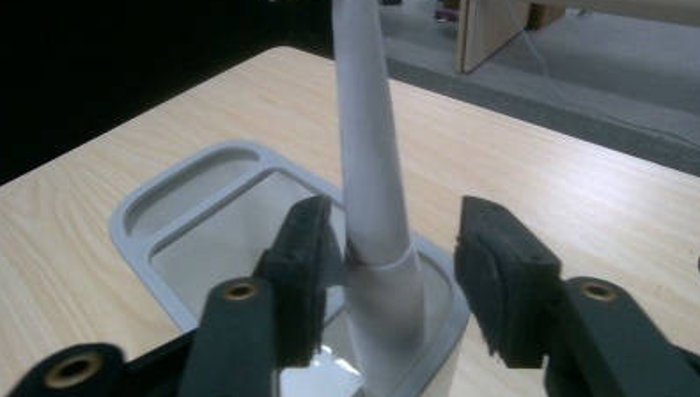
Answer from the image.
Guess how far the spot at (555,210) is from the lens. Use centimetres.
It's 28.9 centimetres away.
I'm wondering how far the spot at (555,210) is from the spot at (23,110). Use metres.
About 0.837 metres.
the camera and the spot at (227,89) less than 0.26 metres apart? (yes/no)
no
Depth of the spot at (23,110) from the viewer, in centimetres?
It's roughly 67.9 centimetres from the lens.
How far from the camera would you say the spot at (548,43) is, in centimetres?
Estimated at 211.4 centimetres.
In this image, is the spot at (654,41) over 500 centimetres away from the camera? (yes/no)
no
